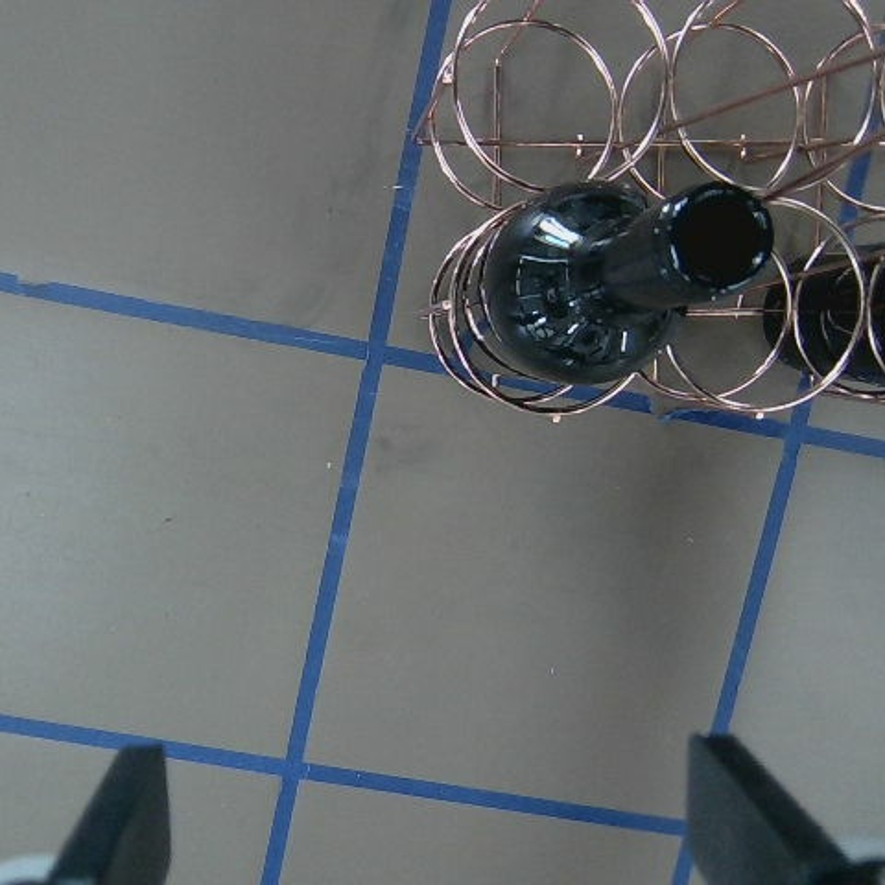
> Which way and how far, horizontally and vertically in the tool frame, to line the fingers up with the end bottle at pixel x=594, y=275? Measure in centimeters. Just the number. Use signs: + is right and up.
[+6.1, +10.0]
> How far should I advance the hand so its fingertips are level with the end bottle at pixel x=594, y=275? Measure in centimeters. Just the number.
11.3
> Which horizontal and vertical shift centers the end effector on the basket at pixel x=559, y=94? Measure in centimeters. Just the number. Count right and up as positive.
[+9.1, +21.2]
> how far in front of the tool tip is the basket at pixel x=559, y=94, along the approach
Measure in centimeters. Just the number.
30.1
